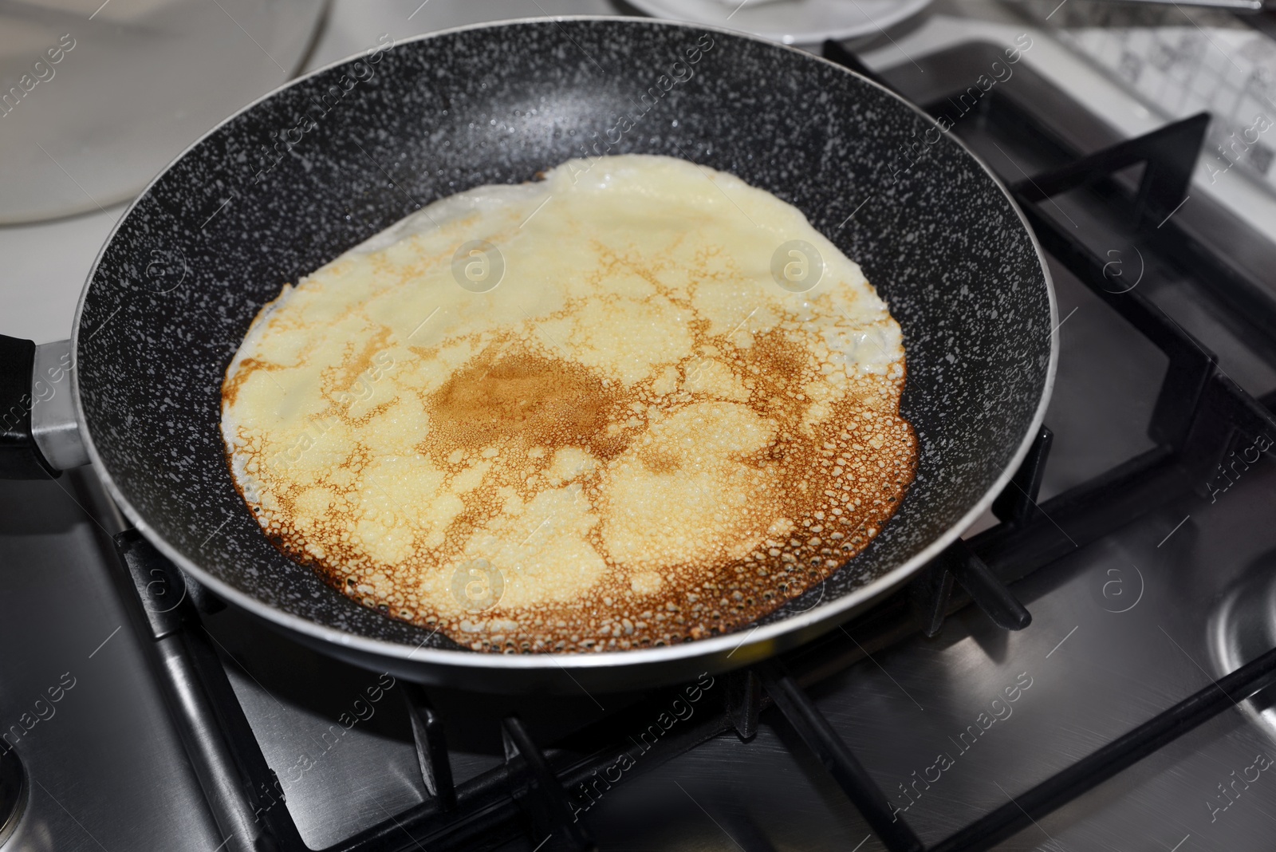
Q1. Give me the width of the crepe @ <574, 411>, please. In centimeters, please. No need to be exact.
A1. Something like 19 centimeters.

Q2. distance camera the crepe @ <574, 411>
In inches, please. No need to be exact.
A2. Estimated at 19 inches.

